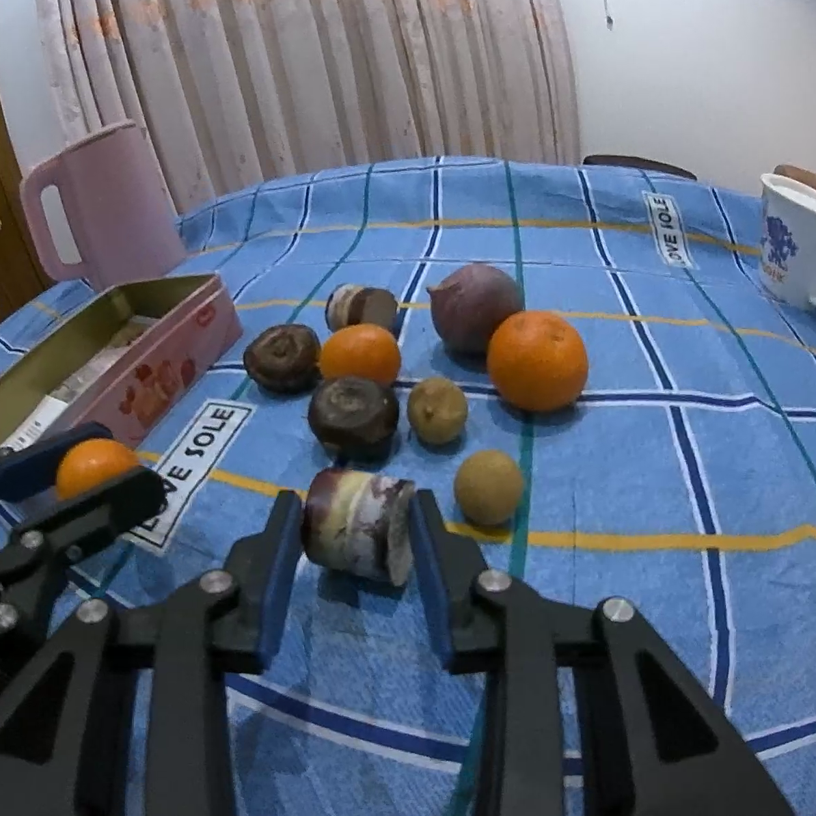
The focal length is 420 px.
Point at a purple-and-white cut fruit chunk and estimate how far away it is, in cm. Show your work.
Location: (358, 532)
Edges: (350, 575), (369, 472)
Size in the image = sqrt((369 - 350)^2 + (575 - 472)^2) = 105 px
Actual size ≈ 3.1 cm
Distance = focal length * actual size / size in the image = 420 * 3.1 / 105 = 12.4 cm
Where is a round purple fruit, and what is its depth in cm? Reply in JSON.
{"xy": [474, 316], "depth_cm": 19.0}
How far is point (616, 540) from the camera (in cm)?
11.8
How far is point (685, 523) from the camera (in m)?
0.11
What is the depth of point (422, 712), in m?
0.09
